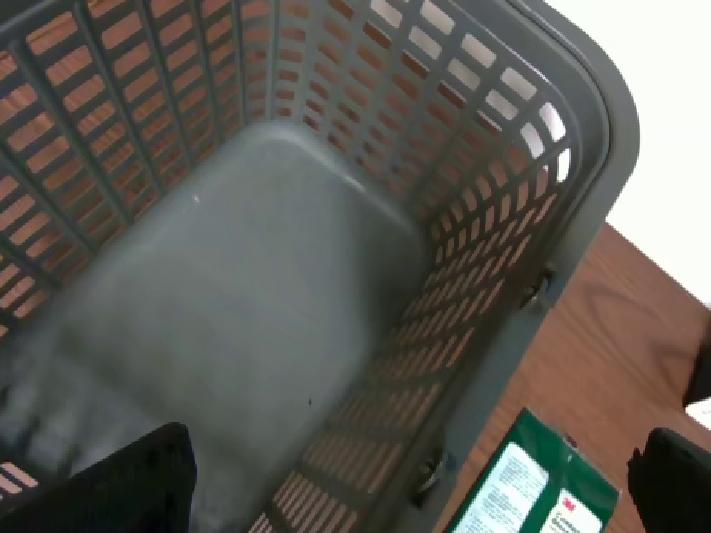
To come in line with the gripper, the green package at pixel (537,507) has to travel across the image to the left.
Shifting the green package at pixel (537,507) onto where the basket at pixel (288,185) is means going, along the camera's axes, 24.3 cm to the left, 31.3 cm up and 0.8 cm forward.
